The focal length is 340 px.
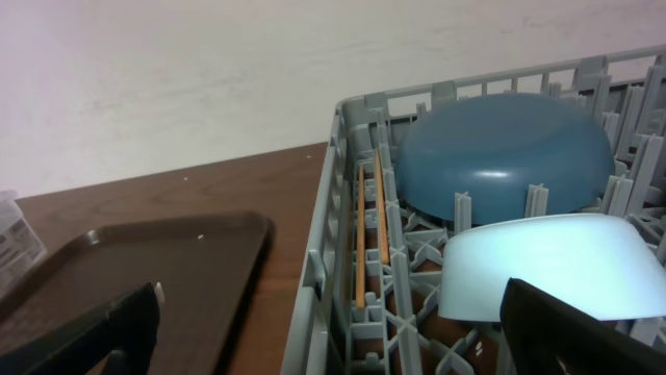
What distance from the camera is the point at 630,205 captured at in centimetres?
30.2

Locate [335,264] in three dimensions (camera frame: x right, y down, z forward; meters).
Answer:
(0.004, 0.059, 0.255)

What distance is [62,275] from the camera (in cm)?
42.0

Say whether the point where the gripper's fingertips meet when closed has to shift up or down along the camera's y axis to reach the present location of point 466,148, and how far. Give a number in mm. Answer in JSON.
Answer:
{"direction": "up", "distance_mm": 68}

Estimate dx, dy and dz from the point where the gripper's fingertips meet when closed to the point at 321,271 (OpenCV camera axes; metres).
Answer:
(-0.006, 0.020, 0.122)

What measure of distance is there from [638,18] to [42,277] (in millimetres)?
904

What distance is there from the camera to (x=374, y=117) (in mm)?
495

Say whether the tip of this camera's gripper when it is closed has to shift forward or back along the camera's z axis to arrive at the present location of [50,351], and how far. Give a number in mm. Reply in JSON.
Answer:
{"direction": "back", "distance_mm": 33}

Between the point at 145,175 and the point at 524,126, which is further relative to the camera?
the point at 145,175

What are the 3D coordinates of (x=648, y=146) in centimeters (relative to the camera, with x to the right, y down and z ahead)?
(26.6, -3.3, 27.9)

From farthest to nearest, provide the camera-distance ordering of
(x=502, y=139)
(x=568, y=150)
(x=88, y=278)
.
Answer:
(x=88, y=278) > (x=502, y=139) > (x=568, y=150)

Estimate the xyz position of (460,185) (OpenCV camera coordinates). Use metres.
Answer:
(0.108, 0.000, 0.279)

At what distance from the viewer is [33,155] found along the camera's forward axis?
0.646 metres

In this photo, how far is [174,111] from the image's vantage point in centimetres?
59.4

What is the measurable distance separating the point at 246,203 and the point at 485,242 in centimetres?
37.4

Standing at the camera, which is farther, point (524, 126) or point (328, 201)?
point (524, 126)

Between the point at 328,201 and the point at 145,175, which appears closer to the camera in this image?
the point at 328,201

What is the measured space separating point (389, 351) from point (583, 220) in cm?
15.0

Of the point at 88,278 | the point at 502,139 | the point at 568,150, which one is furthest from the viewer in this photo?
the point at 88,278

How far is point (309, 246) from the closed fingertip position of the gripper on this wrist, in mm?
129

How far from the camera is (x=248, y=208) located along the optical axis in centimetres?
47.8

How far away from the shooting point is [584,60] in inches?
15.99

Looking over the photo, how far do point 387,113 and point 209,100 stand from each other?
30.8cm

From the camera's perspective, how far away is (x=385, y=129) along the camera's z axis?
45.7 cm

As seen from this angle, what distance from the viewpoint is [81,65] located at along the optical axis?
1.827 ft

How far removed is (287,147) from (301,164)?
0.242 feet

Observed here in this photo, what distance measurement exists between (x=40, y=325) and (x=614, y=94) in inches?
27.65
